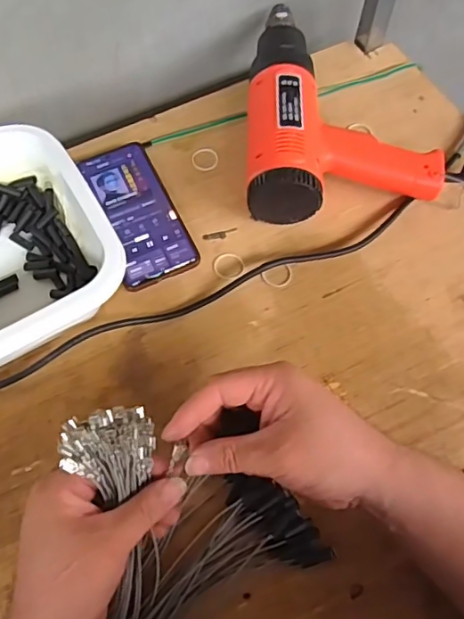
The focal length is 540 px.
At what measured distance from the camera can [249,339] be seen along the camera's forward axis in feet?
1.605

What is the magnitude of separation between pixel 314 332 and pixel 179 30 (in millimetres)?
388

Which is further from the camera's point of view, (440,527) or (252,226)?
(252,226)

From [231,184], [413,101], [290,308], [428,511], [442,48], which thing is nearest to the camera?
[428,511]

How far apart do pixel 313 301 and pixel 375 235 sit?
9.8 centimetres

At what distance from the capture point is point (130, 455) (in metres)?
0.354

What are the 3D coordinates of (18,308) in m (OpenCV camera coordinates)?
(-0.193, -0.002, 0.484)

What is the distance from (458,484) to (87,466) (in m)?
0.238

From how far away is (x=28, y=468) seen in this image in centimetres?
43.9

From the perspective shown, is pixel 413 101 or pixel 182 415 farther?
pixel 413 101

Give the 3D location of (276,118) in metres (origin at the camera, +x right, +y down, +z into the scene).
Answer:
(0.042, -0.182, 0.516)

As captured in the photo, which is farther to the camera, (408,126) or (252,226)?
(408,126)

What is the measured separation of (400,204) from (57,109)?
0.396 meters

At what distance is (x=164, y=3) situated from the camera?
578 millimetres

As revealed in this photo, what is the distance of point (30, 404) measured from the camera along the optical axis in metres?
0.467

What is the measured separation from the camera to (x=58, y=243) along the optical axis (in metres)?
0.510

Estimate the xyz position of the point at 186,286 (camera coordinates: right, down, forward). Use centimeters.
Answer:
(-4.4, -2.2, 51.4)

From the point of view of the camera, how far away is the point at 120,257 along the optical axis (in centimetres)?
43.9

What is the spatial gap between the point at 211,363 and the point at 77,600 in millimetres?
212

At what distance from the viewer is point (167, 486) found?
1.196 feet

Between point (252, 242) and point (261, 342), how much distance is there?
109 mm

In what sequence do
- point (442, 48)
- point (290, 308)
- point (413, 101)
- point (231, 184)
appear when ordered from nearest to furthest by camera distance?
point (290, 308), point (231, 184), point (413, 101), point (442, 48)

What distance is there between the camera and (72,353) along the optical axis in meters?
0.485
